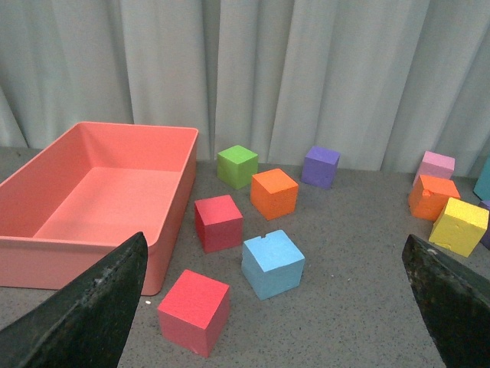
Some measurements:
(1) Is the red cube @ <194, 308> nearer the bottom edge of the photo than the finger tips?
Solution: yes
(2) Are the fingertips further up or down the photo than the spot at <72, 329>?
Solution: up
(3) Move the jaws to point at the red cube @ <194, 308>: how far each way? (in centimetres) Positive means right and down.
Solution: (-6.3, 20.8)
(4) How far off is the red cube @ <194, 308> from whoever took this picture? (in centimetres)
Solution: 32.6
